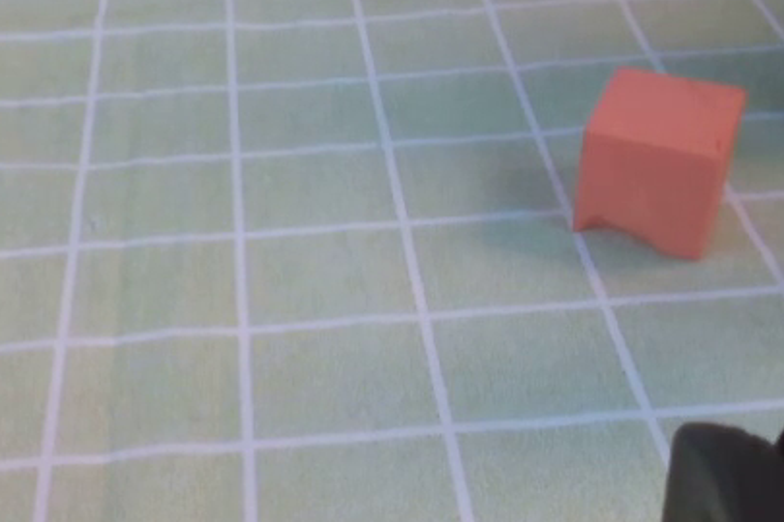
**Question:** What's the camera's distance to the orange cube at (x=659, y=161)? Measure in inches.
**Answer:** 12.0 in

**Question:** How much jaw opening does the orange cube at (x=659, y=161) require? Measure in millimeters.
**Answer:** 37 mm

